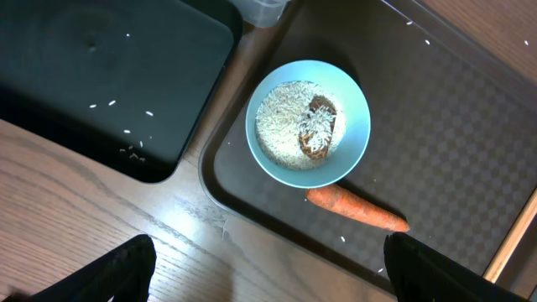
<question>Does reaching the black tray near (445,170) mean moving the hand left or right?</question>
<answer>From what I can see, right.</answer>
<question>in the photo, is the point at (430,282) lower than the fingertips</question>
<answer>Yes.</answer>
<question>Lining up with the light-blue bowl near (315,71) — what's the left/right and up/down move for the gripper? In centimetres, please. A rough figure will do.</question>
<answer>Go 5 cm to the right and 2 cm up.</answer>
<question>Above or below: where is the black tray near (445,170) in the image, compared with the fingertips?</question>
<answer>The black tray near (445,170) appears above the fingertips in the image.</answer>
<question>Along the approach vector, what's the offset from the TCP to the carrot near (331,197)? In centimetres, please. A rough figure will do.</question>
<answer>16 cm ahead.</answer>
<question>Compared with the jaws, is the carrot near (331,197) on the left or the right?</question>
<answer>Easy: right.</answer>
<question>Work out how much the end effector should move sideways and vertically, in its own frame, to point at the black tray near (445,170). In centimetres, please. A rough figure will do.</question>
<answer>In gripper coordinates, pointing the fingers straight at the black tray near (445,170) calls for a shift of 21 cm to the right and 9 cm down.</answer>
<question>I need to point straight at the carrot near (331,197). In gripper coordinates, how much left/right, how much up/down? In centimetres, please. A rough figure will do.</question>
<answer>The alignment correction needed for the carrot near (331,197) in gripper coordinates is 6 cm to the right and 9 cm down.</answer>
